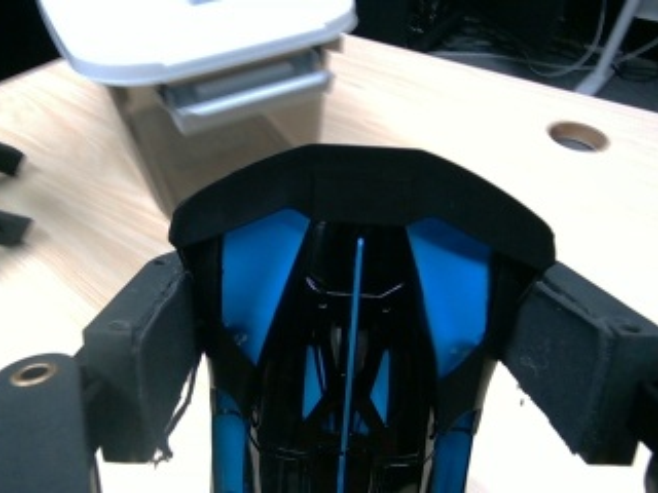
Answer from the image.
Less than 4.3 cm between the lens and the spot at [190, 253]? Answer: no
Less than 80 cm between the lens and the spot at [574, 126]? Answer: yes
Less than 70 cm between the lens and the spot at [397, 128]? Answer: yes
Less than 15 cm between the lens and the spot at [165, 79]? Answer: no
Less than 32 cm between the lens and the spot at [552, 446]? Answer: yes
